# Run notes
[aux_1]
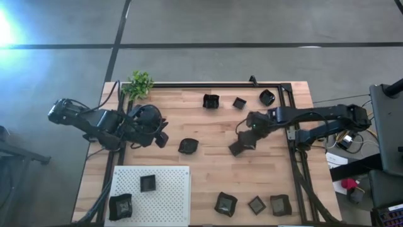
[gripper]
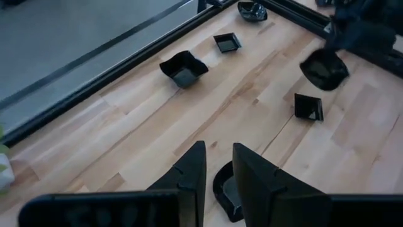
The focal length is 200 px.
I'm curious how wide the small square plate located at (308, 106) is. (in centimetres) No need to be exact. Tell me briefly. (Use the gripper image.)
About 6 centimetres across.
